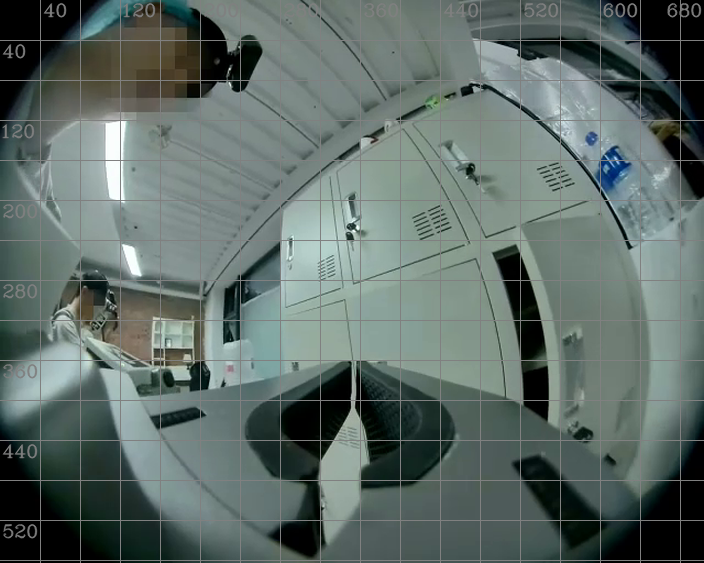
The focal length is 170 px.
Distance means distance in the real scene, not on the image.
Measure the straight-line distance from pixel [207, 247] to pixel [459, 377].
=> It comes to 340.1 cm.
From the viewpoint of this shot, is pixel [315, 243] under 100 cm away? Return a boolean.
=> True
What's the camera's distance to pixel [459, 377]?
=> Looks like 22.7 cm.
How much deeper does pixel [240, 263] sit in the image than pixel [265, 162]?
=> The gap is 114.4 cm.
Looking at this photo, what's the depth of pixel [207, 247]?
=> Maybe 225.5 cm.
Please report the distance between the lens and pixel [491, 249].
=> 23.4 cm.
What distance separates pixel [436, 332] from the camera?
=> That's 26.7 cm.
